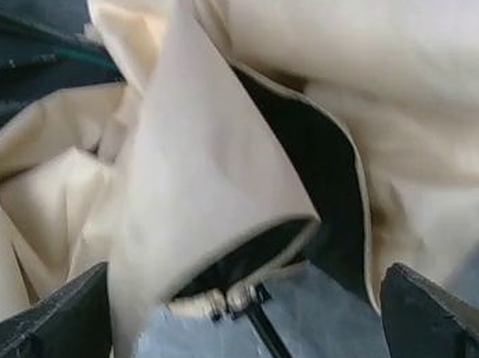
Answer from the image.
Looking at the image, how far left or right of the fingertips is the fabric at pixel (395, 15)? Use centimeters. 4 centimeters right
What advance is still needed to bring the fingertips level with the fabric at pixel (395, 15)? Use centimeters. About 4 centimeters
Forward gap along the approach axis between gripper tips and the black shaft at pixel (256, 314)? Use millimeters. About 32 millimeters
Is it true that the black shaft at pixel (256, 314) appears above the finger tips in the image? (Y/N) N
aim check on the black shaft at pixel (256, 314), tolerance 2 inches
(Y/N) N
